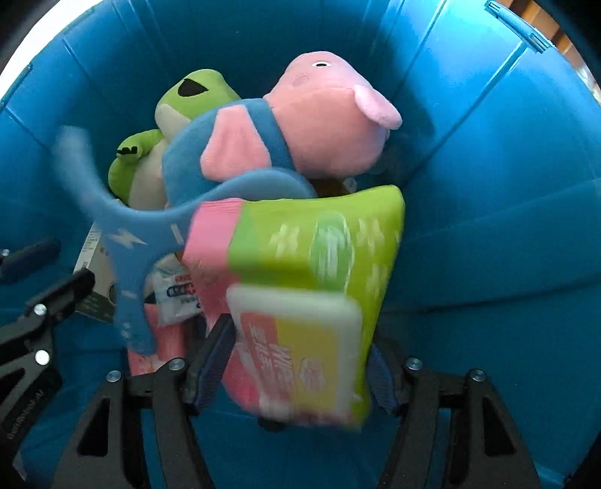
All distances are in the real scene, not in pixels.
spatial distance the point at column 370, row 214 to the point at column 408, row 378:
61 mm
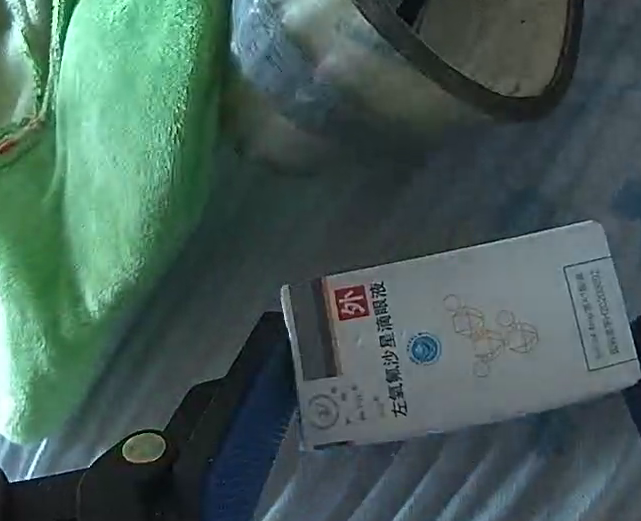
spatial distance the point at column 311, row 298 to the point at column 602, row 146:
64 mm
